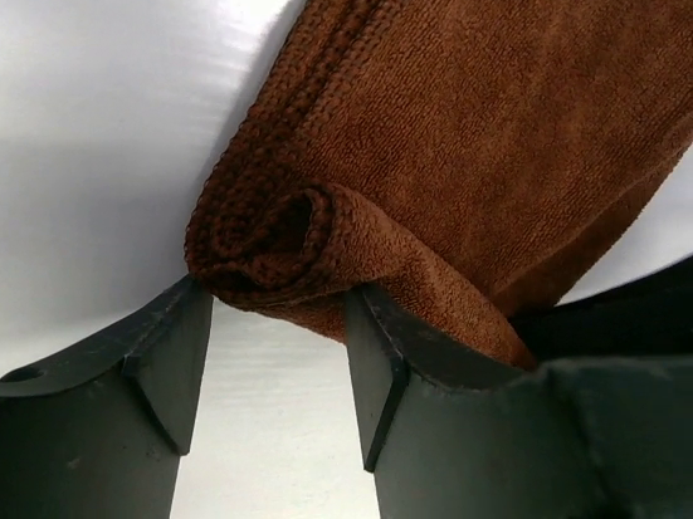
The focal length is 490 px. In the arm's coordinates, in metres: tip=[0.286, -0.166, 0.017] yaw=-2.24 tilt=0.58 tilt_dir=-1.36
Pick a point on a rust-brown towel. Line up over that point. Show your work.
Rust-brown towel: pixel (492, 104)
Where the gripper would land: (274, 277)
Offset right in the picture ≈ 0.069 m
Offset up in the picture ≈ 0.047 m
Picture right, in the arm's axes = (cos(yaw), sin(yaw)) = (cos(-2.24), sin(-2.24)) = (-0.620, -0.784)
Picture up, in the arm's axes = (-sin(yaw), cos(yaw)) = (0.784, -0.620)
Move = offset right * picture right + offset up * picture up = 0.069 * (-0.620, -0.784) + 0.047 * (0.784, -0.620) = (-0.006, -0.083) m
Goal = tip + move = (0.286, -0.166) + (-0.006, -0.083) = (0.280, -0.249) m
Length of the move = sqrt((-0.006)^2 + (-0.083)^2) = 0.083 m
Lined up already (within 0.02 m)? 0.083 >= 0.02, so no
